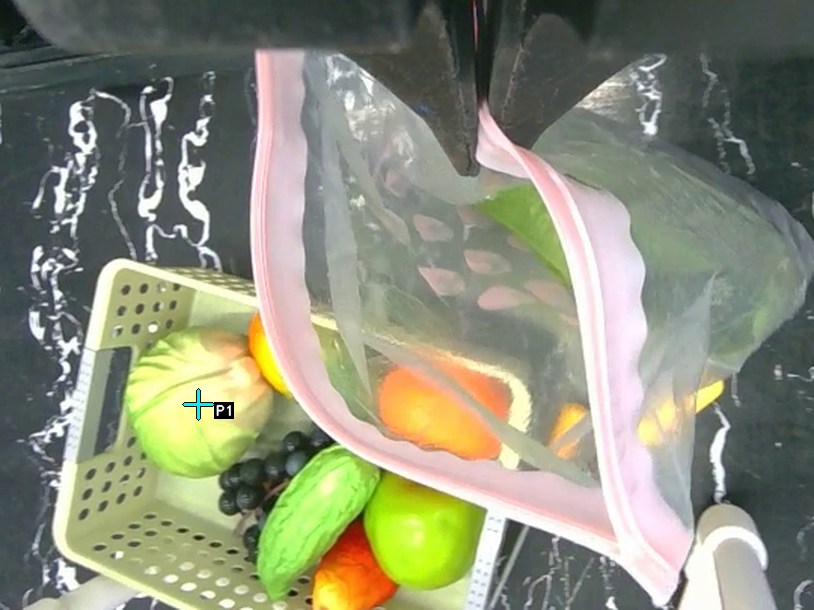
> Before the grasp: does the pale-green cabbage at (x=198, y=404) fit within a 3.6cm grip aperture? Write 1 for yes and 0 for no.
0
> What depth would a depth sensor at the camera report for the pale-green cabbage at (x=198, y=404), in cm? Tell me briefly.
Relative to the camera, the pale-green cabbage at (x=198, y=404) sits at a depth of 41.0cm.
